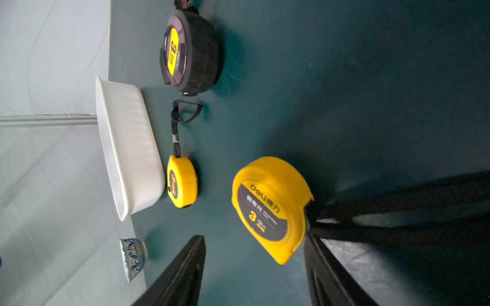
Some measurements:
Pointing the fingers straight at the black tape measure seen at <189, 53> calls for a shift of 5 cm left and 9 cm up.
The fingertips would come level with the black tape measure seen at <189, 53> after a forward move of 9 cm.
